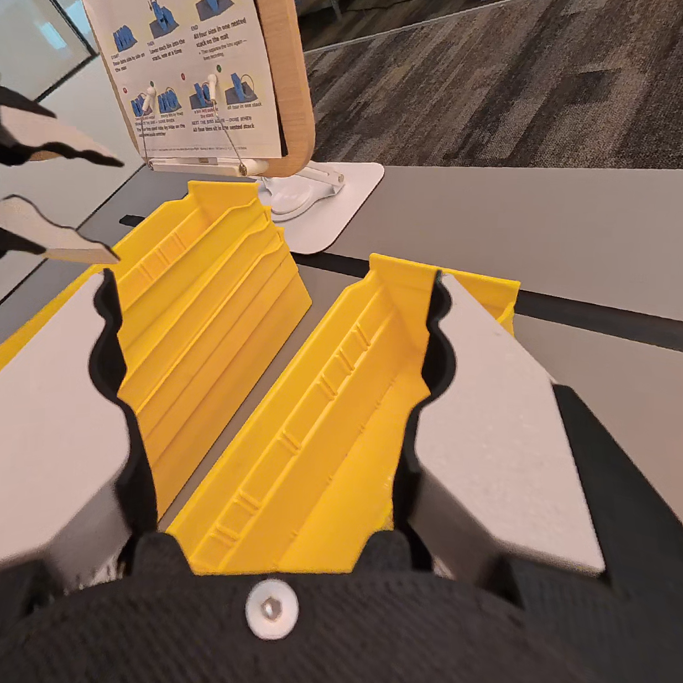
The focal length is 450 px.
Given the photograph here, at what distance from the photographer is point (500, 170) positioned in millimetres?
487

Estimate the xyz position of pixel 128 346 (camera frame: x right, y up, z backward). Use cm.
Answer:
(-15.6, -0.2, -30.5)

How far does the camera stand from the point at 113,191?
2873mm

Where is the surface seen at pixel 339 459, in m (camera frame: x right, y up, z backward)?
(-0.005, -0.087, -0.354)

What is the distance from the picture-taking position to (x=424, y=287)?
0.321 m

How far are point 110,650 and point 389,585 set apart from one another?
1.24 inches

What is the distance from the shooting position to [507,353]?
0.329ft

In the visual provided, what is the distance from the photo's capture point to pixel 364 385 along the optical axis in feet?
1.156

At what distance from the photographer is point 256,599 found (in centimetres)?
5.4

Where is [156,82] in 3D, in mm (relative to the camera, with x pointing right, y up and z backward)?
(-207, 292, -447)

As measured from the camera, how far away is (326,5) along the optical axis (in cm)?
325.7

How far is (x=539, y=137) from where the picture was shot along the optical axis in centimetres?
159.8

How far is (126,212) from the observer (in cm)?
81.7
